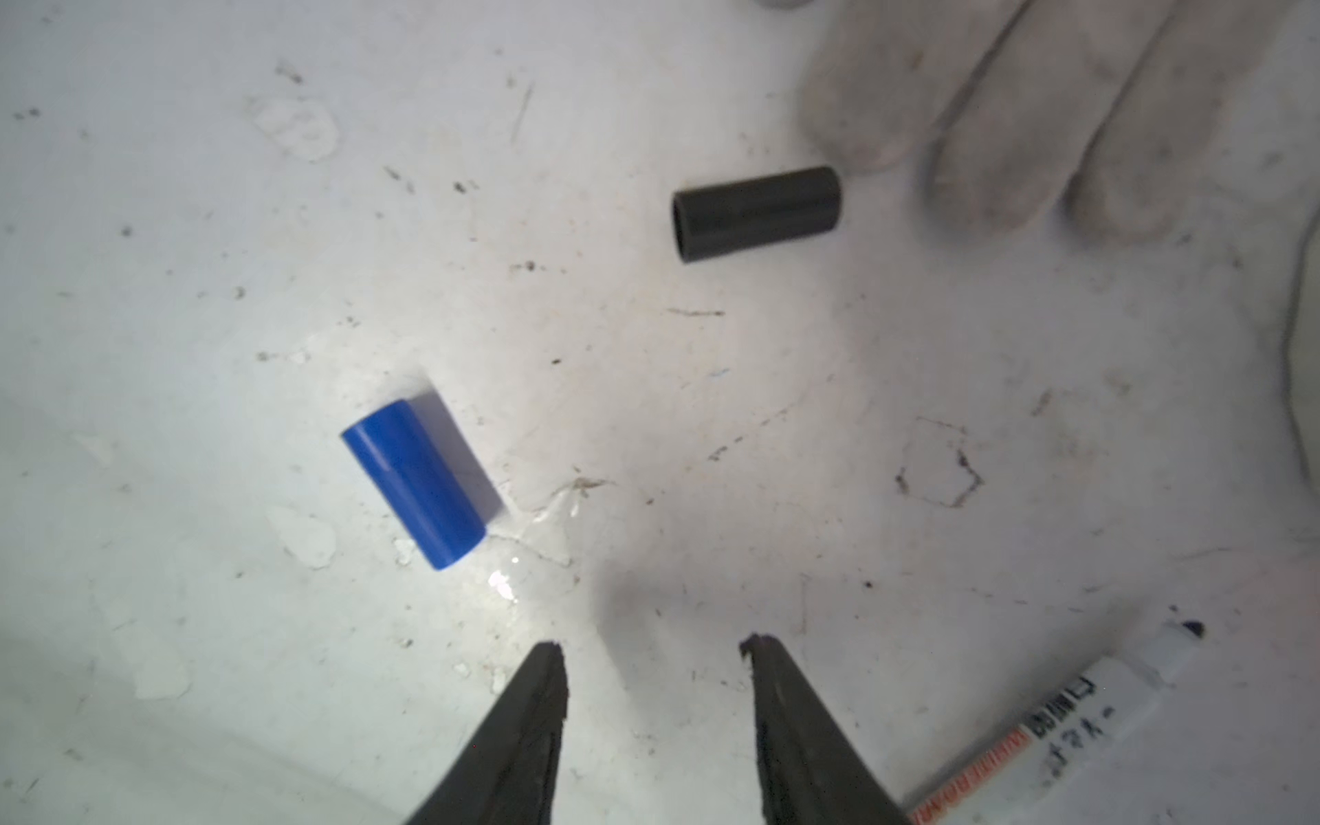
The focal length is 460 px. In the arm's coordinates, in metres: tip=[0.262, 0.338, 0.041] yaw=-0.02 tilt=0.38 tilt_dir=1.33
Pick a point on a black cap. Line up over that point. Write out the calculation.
Black cap: pixel (755, 214)
Where the gripper would land: (639, 606)
Offset right in the picture ≈ 0.022 m
Offset up in the picture ≈ 0.085 m
Picture right, in the arm's axes = (cos(yaw), sin(yaw)) = (cos(-0.02), sin(-0.02)) = (1.000, -0.020)
Picture up, in the arm's axes = (-sin(yaw), cos(yaw)) = (0.020, 1.000)
Move = offset right * picture right + offset up * picture up = 0.022 * (1.000, -0.020) + 0.085 * (0.020, 1.000) = (0.024, 0.085) m
New position = tip + move = (0.262, 0.338) + (0.024, 0.085) = (0.286, 0.423) m
Distance to move = sqrt(0.024^2 + 0.085^2) = 0.088 m
Lined up before moving (within 0.02 m)? 0.088 >= 0.02, so no
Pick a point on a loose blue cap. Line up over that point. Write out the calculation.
Loose blue cap: pixel (414, 482)
Where the gripper would land: (639, 606)
Offset right in the picture ≈ -0.049 m
Offset up in the picture ≈ 0.034 m
Picture right, in the arm's axes = (cos(yaw), sin(yaw)) = (cos(-0.02), sin(-0.02)) = (1.000, -0.020)
Picture up, in the arm's axes = (-sin(yaw), cos(yaw)) = (0.020, 1.000)
Move = offset right * picture right + offset up * picture up = -0.049 * (1.000, -0.020) + 0.034 * (0.020, 1.000) = (-0.048, 0.035) m
New position = tip + move = (0.262, 0.338) + (-0.048, 0.035) = (0.214, 0.373) m
Distance to move = sqrt((-0.048)^2 + 0.035^2) = 0.059 m
Lined up before moving (within 0.02 m)? 0.059 >= 0.02, so no
